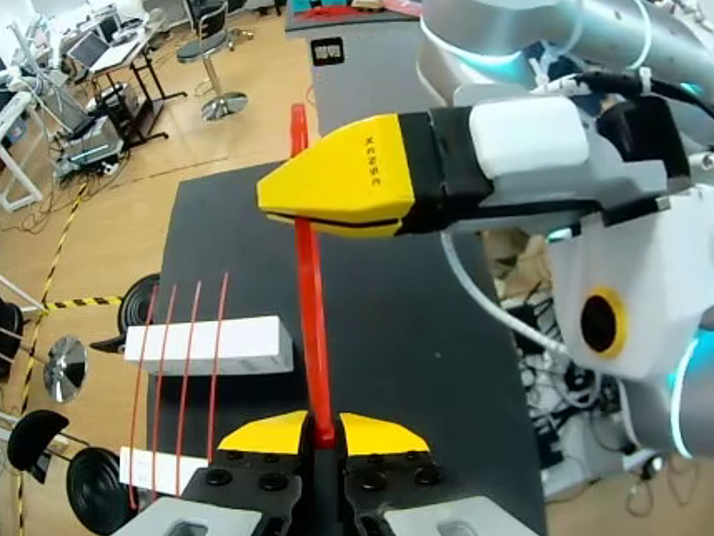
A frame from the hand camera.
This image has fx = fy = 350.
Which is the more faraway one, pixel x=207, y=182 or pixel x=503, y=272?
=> Pixel x=503, y=272.
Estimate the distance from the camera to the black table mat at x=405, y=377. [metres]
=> 0.577 metres.
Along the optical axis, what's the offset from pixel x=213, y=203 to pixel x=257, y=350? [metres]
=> -0.298 metres.
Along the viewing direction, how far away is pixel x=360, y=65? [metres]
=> 1.575 metres.
